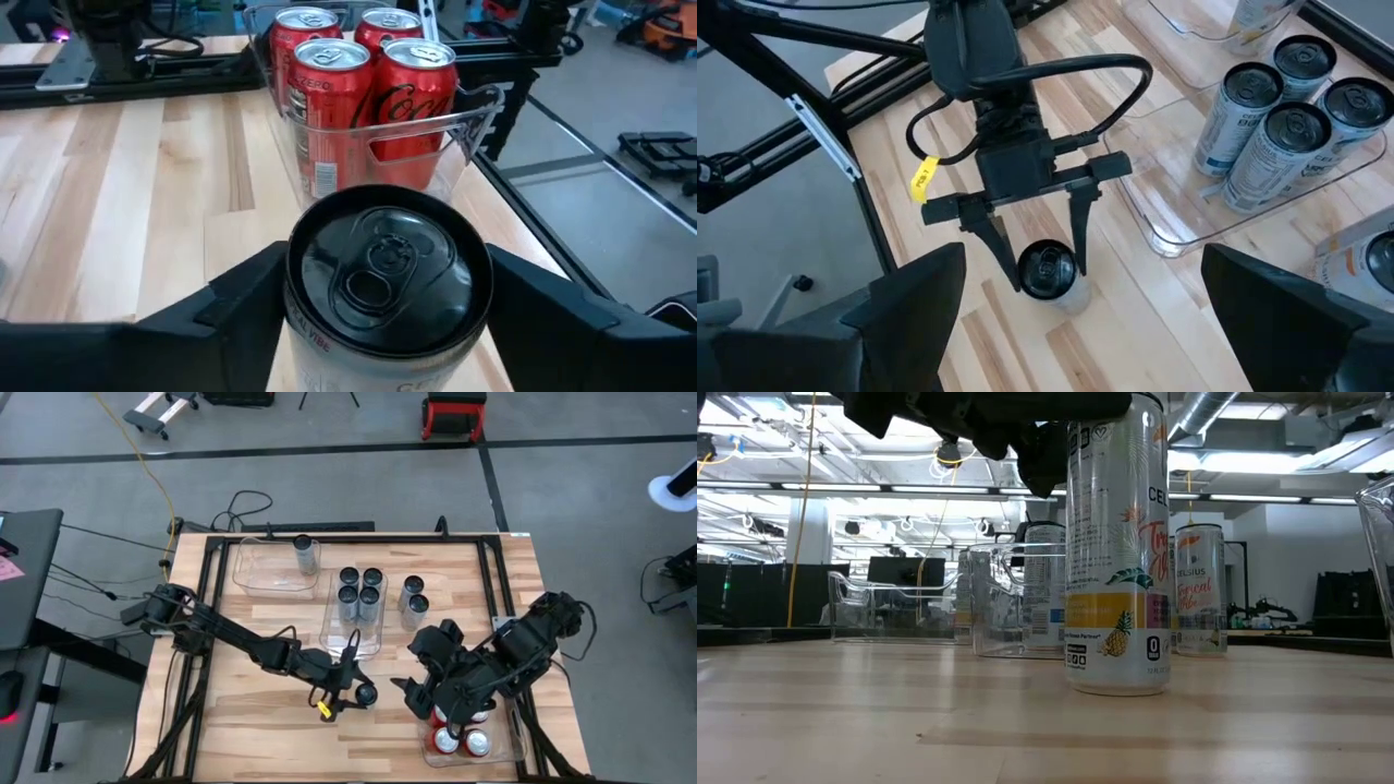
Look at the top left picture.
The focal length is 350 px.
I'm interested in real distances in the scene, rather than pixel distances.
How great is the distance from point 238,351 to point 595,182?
2.010m

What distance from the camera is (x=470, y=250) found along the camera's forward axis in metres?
0.100

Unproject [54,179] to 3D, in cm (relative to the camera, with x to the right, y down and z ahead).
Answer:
(-27.4, -1.9, 32.2)

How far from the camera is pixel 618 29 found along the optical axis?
3.182 metres

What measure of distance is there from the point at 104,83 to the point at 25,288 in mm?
264

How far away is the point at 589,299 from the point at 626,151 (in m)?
2.281

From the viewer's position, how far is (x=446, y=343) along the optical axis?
8.3cm

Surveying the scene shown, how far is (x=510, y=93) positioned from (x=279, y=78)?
42.6 cm

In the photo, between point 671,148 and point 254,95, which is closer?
point 254,95

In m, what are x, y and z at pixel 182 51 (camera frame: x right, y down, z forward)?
(-0.227, -0.198, 0.469)

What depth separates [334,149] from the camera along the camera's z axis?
0.256 m

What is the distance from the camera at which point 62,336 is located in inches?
1.39

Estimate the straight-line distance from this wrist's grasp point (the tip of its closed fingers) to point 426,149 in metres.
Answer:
0.176

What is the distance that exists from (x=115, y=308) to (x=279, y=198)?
0.147m

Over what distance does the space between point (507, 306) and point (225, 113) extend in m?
0.401

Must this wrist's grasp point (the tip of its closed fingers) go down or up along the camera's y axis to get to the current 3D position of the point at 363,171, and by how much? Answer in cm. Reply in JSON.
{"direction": "up", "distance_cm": 4.0}

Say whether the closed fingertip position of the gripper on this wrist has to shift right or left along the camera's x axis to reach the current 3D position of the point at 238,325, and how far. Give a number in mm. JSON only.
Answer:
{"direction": "left", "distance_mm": 32}

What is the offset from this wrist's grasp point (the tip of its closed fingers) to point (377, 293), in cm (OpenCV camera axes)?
(-0.4, 0.5, -1.9)

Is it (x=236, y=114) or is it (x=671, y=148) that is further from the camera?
(x=671, y=148)

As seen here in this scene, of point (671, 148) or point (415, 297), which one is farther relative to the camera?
point (671, 148)

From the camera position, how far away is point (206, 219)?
300 mm

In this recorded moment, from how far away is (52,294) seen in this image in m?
0.243

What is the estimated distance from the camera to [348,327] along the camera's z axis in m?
0.085

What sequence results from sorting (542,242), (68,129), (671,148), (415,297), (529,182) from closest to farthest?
1. (415,297)
2. (542,242)
3. (68,129)
4. (529,182)
5. (671,148)

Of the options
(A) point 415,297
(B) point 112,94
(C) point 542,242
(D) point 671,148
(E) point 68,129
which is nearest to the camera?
(A) point 415,297

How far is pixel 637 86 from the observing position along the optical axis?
8.128ft

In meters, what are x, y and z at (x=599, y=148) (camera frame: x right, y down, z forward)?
(1.336, -0.274, 1.884)
